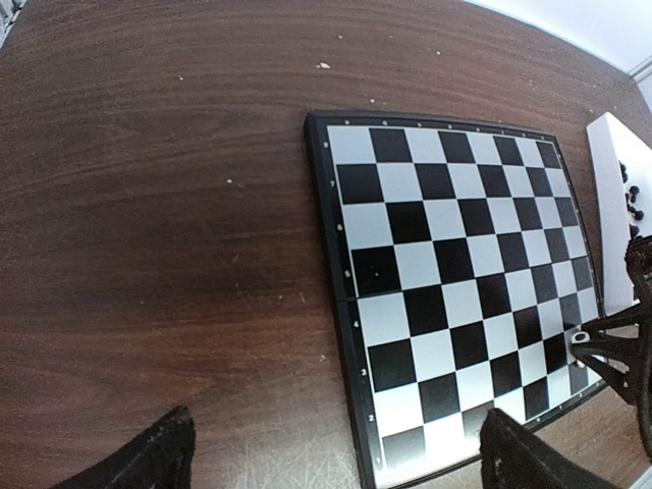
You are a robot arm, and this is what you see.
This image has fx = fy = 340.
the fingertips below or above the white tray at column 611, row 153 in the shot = below
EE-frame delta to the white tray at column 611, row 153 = 341 millimeters to the right / 70 millimeters up / 284 millimeters forward
